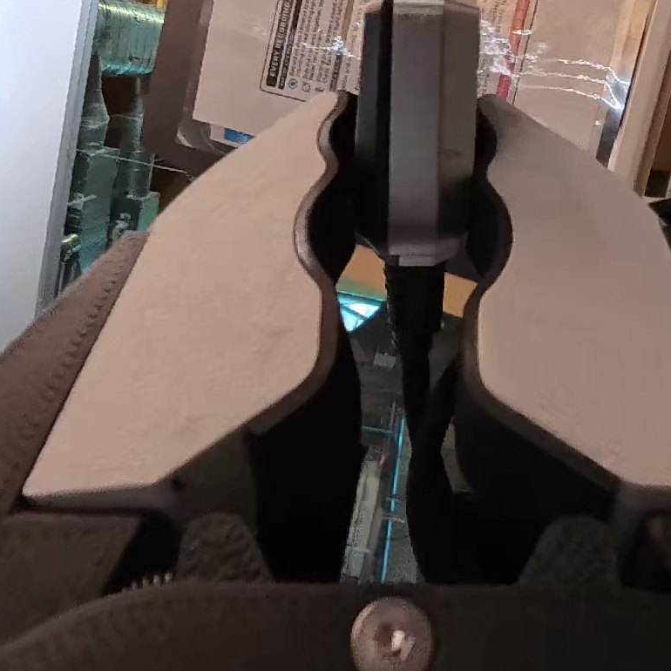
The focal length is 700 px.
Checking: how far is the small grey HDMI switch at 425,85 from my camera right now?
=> ~0.096 meters
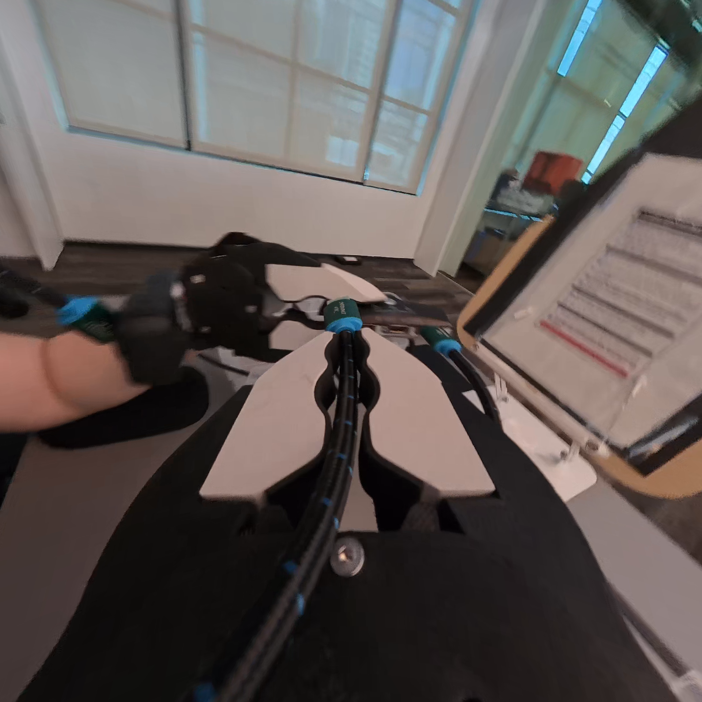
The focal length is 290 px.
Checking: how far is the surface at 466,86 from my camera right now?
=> ~2.794 meters
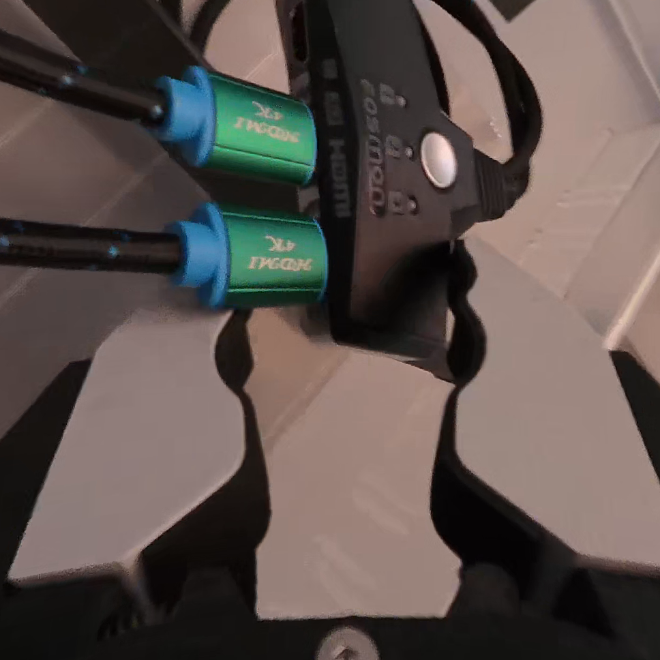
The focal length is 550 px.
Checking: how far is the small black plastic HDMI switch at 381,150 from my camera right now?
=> ~0.111 meters
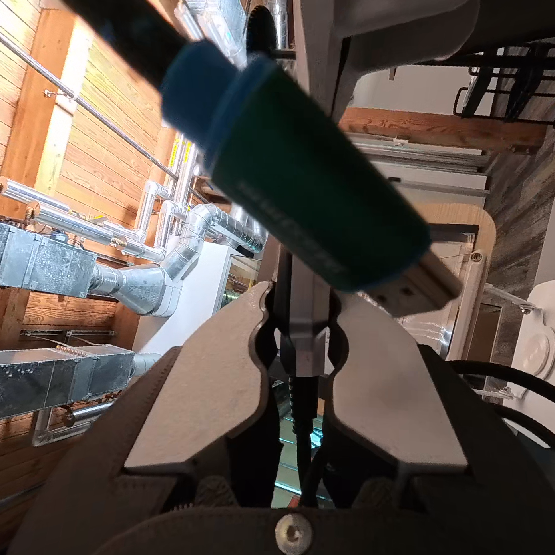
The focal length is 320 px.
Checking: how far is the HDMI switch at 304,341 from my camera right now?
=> ~0.107 meters
